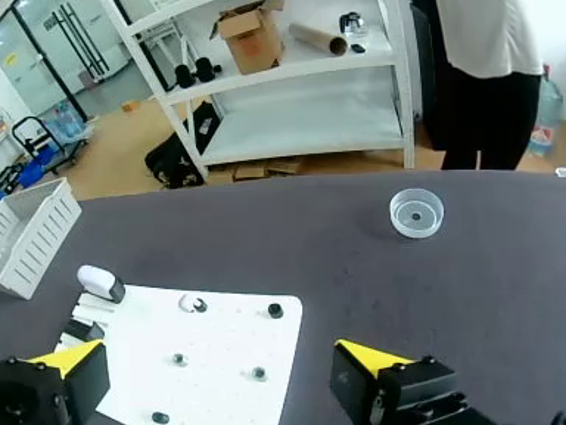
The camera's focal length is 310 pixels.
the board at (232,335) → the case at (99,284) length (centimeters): 17
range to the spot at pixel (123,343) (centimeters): 29
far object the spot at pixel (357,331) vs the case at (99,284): case at (99,284)
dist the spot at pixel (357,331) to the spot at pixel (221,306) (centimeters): 14
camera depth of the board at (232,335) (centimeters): 27
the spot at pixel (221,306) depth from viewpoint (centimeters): 30
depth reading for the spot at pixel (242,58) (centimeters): 120
